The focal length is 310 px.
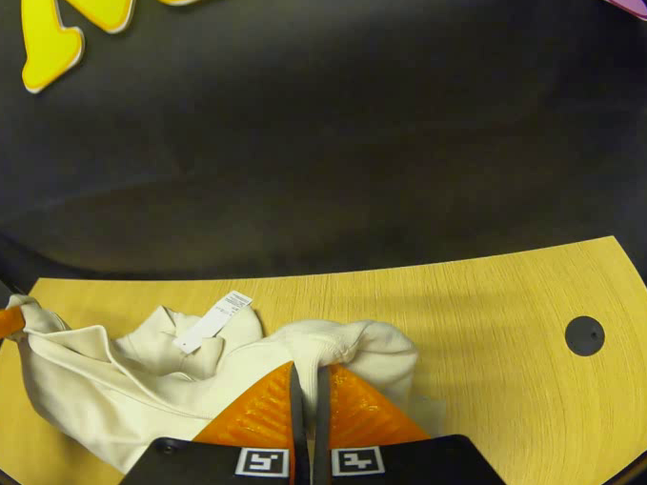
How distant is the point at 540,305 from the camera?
0.278 metres

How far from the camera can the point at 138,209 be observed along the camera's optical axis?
32.3 cm

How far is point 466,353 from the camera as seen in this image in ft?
0.874

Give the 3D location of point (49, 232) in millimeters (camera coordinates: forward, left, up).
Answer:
(362, 464, 16)

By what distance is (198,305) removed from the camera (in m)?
0.392

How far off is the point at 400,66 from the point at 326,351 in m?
0.228

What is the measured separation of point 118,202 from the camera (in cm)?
31.5

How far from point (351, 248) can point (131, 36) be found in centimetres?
34.5

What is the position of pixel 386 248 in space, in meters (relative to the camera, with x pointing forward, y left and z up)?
(0.354, -0.074, -0.008)

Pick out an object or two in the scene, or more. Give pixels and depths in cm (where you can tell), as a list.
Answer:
- tag (213,321): 35.8 cm
- garment (109,381)
- bare table (508,362): 24.4 cm

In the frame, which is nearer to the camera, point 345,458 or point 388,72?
point 345,458

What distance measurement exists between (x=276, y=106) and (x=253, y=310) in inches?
10.64

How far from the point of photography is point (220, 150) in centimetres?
26.2

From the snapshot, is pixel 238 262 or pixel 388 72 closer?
pixel 388 72

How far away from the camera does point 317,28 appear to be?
174 mm

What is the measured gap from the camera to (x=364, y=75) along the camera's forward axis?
20.4 centimetres

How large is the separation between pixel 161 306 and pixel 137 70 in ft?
1.144

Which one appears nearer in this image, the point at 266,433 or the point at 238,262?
the point at 266,433
